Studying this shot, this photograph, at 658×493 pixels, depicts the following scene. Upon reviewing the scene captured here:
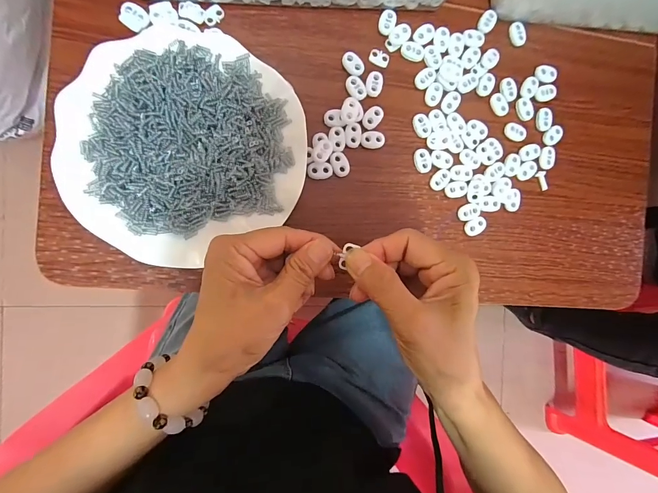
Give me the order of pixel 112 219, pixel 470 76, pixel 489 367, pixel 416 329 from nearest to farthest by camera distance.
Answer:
pixel 416 329
pixel 112 219
pixel 470 76
pixel 489 367

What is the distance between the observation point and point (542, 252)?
1.169ft

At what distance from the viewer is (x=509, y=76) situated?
33.9 cm

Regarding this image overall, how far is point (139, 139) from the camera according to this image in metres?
0.271

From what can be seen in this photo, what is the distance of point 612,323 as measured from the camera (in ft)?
1.876

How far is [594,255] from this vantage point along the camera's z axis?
0.365 metres

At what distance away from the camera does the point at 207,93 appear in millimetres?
274

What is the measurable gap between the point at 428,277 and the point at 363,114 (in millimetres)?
171

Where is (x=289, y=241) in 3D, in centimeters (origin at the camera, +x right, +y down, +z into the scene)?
(-2.6, -0.3, 22.8)

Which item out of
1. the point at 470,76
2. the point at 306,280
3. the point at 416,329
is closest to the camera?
the point at 416,329

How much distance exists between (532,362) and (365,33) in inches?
37.79

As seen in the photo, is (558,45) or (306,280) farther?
(558,45)

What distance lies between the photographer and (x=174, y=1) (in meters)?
0.291

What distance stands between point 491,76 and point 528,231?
6.23 inches

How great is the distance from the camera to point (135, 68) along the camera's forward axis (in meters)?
0.262

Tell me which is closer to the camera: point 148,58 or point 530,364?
point 148,58

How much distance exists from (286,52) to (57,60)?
0.190 meters

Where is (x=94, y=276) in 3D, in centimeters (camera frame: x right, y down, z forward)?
(-19.4, 2.5, 28.3)

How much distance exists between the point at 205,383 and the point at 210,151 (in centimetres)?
17.9

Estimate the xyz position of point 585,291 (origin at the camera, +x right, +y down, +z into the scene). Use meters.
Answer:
(0.274, 0.048, 0.365)

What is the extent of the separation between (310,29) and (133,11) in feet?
0.488

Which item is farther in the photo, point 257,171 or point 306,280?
point 257,171

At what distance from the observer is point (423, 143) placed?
327 mm
